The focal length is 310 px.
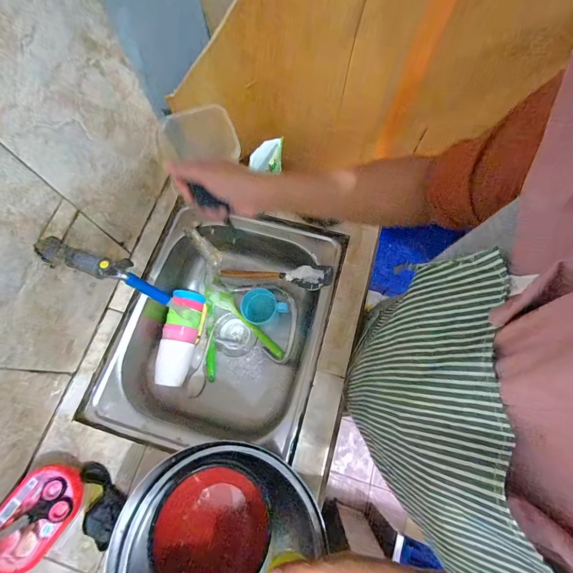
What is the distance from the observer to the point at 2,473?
0.495 m

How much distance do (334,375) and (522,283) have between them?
16.68 inches

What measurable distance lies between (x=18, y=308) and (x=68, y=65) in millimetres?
334

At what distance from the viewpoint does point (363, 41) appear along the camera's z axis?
1.795ft

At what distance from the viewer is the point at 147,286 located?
1.579 ft

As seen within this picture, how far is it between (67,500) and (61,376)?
193 millimetres

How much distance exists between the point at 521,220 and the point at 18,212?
1.758 feet

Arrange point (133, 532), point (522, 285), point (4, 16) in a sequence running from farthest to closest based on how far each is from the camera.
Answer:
1. point (133, 532)
2. point (4, 16)
3. point (522, 285)

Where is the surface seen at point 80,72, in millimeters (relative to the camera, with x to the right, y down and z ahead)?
(-283, -293, 430)

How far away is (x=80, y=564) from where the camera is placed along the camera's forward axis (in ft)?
1.650

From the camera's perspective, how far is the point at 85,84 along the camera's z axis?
0.442m

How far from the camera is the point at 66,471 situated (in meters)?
0.505

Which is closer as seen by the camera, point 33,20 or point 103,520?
point 33,20

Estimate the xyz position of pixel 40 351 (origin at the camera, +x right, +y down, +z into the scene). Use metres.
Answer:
(-0.390, 0.102, 0.497)

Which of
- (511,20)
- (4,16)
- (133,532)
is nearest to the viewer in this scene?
(4,16)

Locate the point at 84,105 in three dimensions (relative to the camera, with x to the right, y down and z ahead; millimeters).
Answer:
(-289, -258, 448)

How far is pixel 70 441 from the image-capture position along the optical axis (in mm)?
553

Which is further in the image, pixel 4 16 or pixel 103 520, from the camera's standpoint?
pixel 103 520

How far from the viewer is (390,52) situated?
591 mm

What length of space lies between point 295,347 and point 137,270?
384mm

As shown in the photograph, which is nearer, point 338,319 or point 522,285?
point 522,285

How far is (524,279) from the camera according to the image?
196 mm

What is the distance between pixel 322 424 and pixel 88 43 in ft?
2.232
